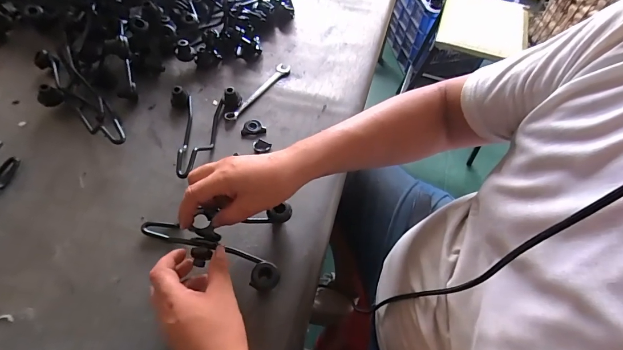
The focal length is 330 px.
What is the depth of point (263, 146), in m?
0.53
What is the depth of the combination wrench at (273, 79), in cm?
60.1
